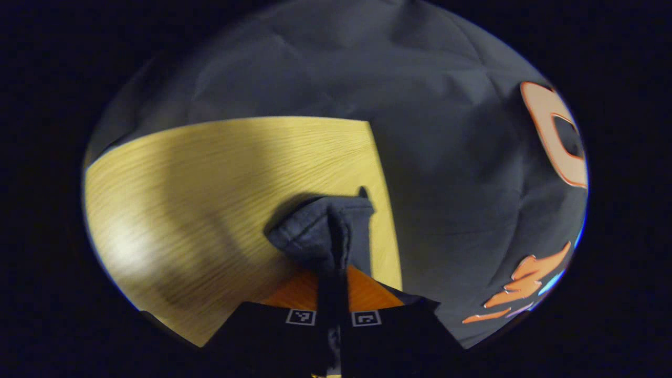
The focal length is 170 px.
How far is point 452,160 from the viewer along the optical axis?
181 millimetres

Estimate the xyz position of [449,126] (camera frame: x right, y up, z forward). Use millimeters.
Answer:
(138, 90, 154)

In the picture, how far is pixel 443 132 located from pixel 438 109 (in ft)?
0.110

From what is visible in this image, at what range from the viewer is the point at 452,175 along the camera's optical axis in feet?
0.631

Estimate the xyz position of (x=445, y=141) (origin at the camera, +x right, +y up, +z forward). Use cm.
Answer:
(13.8, 7.2, 16.9)

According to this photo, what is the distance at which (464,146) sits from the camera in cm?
16.0

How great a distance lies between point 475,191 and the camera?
0.186m

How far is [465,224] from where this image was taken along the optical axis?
8.68 inches

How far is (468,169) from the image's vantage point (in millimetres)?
175

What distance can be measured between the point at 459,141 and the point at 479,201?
0.118 meters

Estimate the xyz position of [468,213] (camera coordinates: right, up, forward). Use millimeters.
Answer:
(218, -41, 210)

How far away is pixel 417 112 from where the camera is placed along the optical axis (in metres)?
0.154

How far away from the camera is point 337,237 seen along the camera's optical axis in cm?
12.1

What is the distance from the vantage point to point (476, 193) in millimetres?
187
